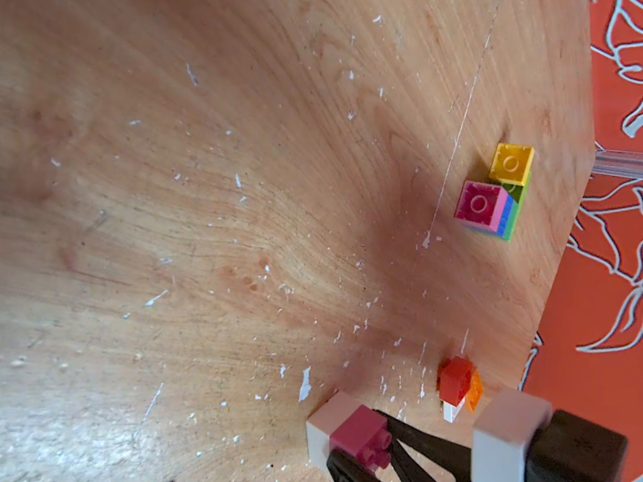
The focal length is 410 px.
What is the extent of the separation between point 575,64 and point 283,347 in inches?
20.21

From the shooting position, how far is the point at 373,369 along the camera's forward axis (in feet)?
0.948

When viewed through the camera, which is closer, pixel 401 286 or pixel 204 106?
pixel 204 106

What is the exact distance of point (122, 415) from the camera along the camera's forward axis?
0.154 meters

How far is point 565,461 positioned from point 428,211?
17.8 cm

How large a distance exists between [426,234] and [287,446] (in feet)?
0.555

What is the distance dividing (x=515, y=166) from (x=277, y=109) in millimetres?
264

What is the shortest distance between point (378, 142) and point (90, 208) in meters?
0.152

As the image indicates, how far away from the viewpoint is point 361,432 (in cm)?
24.3

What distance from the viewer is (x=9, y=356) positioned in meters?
0.125

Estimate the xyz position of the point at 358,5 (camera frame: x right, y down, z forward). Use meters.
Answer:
(0.018, -0.104, 0.202)

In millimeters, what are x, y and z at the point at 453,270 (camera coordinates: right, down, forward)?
(119, 26, 358)

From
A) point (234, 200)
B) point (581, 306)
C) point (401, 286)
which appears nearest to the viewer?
point (234, 200)

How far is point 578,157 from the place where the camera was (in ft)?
2.102

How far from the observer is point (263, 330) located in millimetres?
199

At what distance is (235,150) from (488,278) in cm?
35.7

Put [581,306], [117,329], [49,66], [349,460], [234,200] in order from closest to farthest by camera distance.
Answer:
[49,66] < [117,329] < [234,200] < [349,460] < [581,306]

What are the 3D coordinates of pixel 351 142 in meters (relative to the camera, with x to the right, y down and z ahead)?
(0.017, -0.048, 0.219)

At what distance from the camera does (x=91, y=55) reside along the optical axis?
12.6 cm

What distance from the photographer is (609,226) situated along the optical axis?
78.0cm

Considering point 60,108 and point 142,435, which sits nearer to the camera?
point 60,108

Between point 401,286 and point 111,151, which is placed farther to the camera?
point 401,286

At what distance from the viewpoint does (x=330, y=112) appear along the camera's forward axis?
0.203 metres
